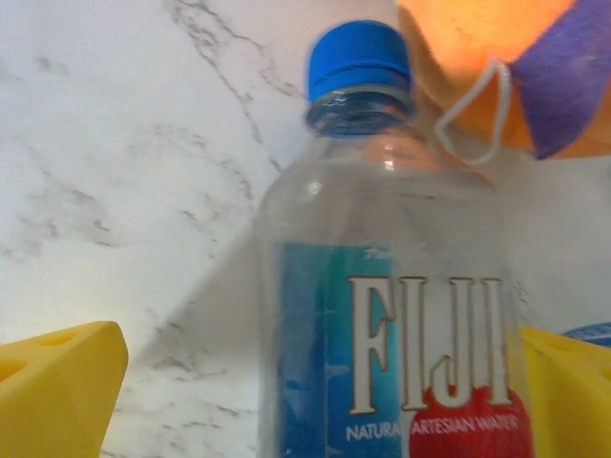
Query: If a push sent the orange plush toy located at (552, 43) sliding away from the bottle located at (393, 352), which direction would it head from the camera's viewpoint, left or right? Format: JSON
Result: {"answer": "right"}
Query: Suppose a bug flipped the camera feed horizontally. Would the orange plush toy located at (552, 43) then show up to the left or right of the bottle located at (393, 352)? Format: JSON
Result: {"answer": "left"}
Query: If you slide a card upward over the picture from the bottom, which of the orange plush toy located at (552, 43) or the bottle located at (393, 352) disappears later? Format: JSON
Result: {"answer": "the orange plush toy"}
